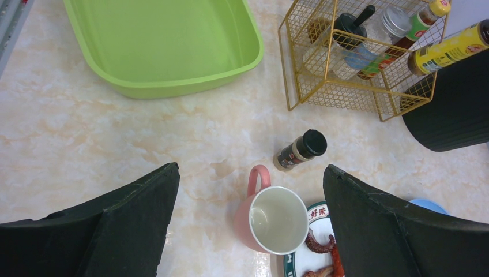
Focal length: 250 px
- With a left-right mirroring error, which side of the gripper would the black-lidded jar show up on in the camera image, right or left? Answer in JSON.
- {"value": "left"}
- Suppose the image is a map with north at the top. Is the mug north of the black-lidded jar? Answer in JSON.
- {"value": "no"}
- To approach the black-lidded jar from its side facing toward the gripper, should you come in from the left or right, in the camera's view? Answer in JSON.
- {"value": "left"}
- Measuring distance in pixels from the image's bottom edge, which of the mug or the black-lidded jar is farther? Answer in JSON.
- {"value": "the black-lidded jar"}
